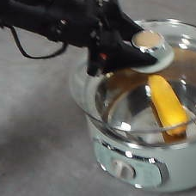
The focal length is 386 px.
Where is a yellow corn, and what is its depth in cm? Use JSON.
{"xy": [167, 108], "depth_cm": 59.2}
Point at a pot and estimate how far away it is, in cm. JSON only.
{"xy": [190, 162], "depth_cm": 52.8}
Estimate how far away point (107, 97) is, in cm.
63.5
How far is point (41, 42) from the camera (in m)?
0.879
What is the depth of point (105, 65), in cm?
52.6
